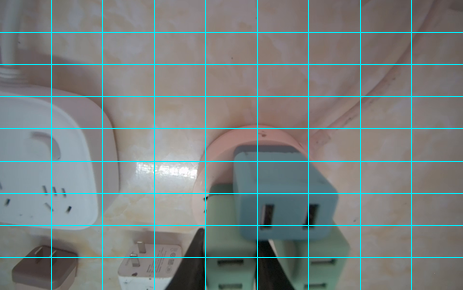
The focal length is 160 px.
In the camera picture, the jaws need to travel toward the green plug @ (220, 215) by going up.
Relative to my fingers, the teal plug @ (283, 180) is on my right.
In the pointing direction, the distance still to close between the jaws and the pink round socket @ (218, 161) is 3.0 cm.
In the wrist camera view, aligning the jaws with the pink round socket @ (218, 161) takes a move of 0.7 cm left and 3.0 cm up.
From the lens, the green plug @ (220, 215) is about 8.7 cm away.
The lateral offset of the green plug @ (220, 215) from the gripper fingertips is 0.4 cm left.
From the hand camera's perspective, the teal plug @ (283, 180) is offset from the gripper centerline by 4.4 cm up.
